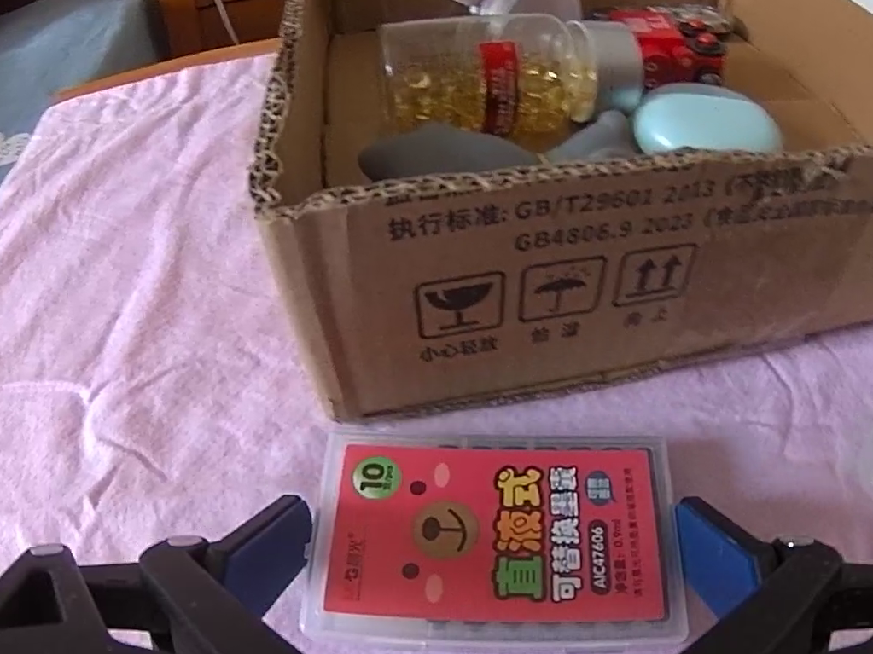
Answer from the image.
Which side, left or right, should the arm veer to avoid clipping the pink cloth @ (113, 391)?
right
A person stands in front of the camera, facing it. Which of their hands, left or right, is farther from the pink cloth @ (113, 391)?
left
